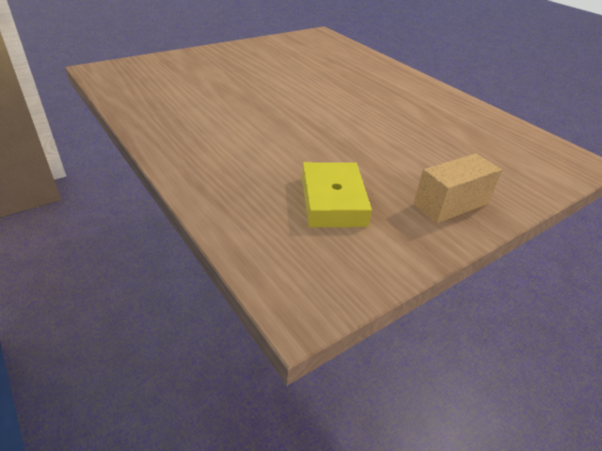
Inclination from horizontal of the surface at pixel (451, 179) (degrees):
0
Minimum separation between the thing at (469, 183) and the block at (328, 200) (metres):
0.069
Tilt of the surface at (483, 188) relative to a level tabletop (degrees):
90
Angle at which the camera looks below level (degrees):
40
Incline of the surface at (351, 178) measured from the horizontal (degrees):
0
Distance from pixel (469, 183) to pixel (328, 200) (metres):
0.172
